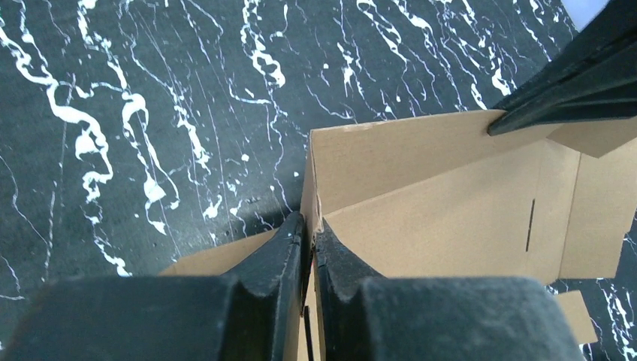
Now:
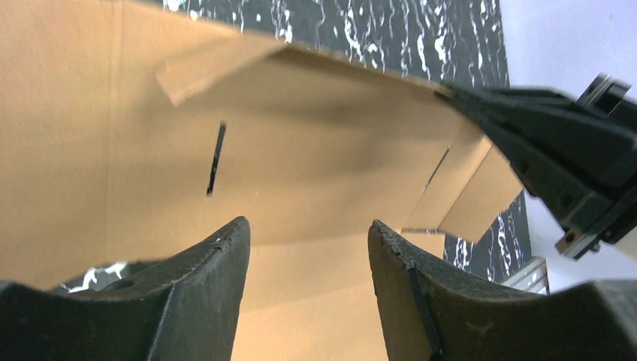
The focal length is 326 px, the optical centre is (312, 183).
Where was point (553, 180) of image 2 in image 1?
moved
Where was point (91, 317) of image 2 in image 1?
on the gripper
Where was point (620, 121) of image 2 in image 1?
moved
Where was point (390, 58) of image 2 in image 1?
hidden
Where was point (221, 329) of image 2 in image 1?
on the gripper
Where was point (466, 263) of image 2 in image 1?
[629, 325]
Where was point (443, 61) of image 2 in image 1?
[509, 95]
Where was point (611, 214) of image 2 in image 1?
moved
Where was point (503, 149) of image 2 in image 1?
moved
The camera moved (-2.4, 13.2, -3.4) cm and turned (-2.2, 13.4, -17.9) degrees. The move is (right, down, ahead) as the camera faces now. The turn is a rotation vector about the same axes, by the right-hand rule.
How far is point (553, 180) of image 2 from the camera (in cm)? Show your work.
Same point in image 1: it moved, so can't triangulate
Depth ≈ 17.2 cm
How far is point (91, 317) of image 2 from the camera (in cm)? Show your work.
Same point in image 1: it moves with the camera, so can't triangulate
Depth ≈ 4.7 cm
